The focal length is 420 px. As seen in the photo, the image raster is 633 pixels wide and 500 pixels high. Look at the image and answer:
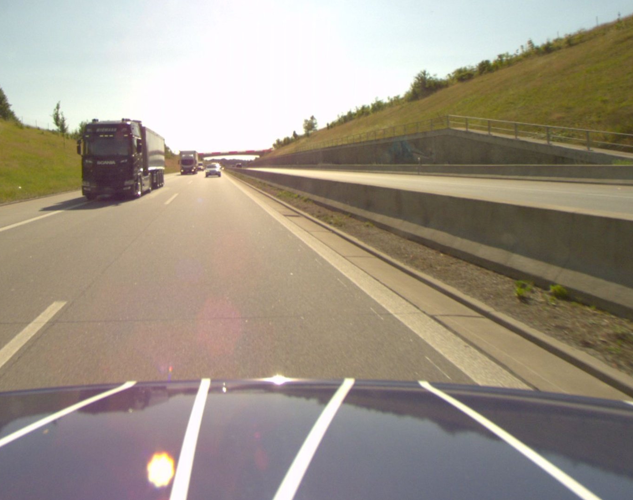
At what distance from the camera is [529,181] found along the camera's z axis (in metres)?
24.8

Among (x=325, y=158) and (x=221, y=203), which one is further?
(x=325, y=158)

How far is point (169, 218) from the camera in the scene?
1238cm

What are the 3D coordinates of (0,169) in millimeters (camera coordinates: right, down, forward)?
(-20165, -4729, 22835)

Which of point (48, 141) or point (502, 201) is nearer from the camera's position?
point (502, 201)

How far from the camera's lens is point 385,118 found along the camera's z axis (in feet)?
239

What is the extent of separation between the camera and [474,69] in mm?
67969

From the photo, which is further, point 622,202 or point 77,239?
point 622,202

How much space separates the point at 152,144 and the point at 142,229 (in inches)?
539

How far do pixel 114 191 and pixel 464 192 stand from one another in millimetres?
14457

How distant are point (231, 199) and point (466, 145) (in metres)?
22.2

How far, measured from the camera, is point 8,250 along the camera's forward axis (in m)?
7.58

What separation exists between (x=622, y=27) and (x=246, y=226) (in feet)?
168

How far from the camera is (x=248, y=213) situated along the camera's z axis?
43.4 feet

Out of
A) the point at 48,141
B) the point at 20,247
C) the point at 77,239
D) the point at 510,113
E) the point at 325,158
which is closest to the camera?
the point at 20,247

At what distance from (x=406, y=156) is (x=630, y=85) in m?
16.5

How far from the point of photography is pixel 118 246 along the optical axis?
8.21 metres

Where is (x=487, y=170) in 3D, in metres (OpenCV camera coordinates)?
(9.78, -5.01, 28.68)

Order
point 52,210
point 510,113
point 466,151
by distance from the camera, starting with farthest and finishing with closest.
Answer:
point 510,113 > point 466,151 > point 52,210

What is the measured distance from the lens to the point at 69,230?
32.7ft

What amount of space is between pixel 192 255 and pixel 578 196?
13782 millimetres

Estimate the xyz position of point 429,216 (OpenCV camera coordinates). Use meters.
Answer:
(1.74, -0.62, 7.85)

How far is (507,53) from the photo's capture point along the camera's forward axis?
6120 centimetres
